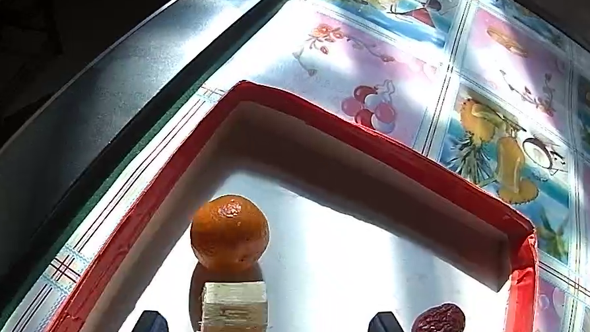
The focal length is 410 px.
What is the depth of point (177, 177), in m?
0.204
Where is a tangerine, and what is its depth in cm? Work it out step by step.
Location: (230, 229)
Opposite edges: (190, 233), (268, 233)
Span in the image = 268 − 190 = 78 px
True span ≈ 3.4 cm
Depth = focal length × true span / span in the image = 410 × 3.4 / 78 = 17.9 cm
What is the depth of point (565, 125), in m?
0.312
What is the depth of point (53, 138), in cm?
21.6
